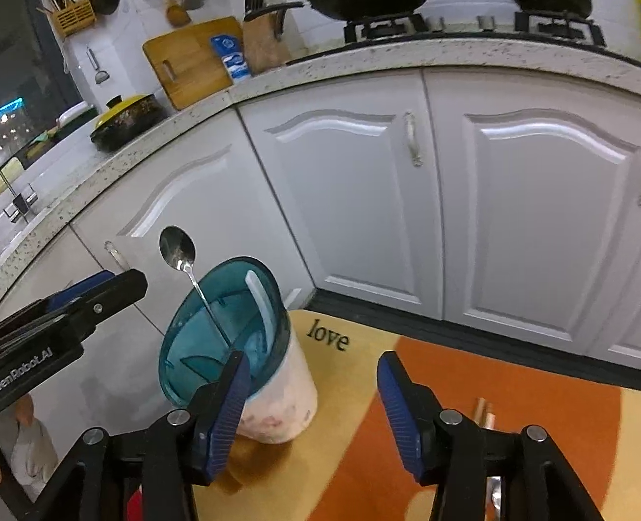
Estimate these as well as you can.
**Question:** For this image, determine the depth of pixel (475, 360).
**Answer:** It's roughly 25.8 centimeters from the lens.

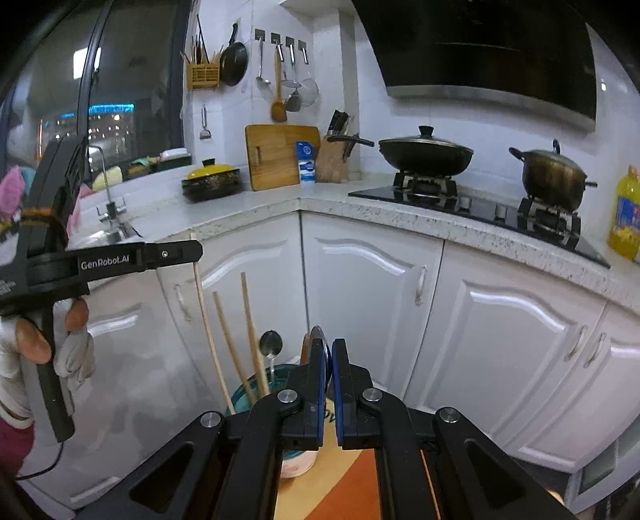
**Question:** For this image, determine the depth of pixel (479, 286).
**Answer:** It's roughly 48.1 centimeters from the lens.

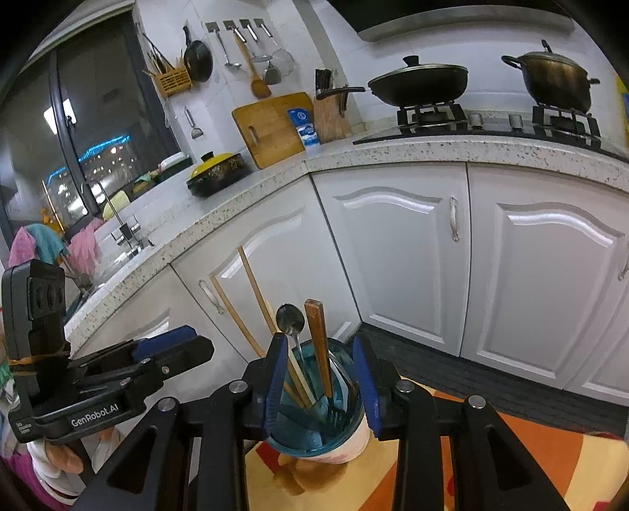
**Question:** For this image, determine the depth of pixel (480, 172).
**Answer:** It's roughly 35.5 centimeters from the lens.

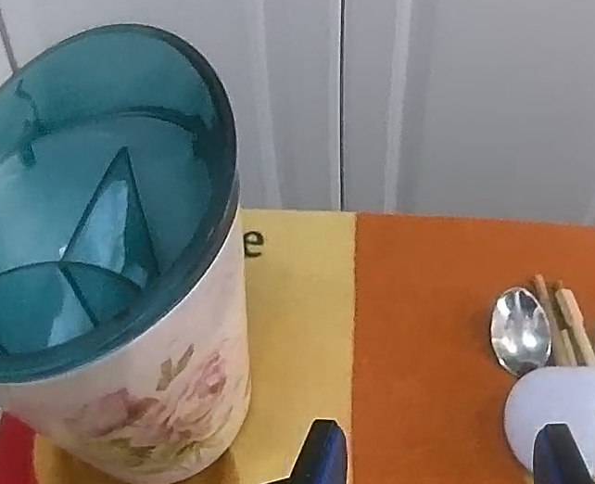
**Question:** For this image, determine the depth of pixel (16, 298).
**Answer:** It's roughly 18.4 centimeters from the lens.

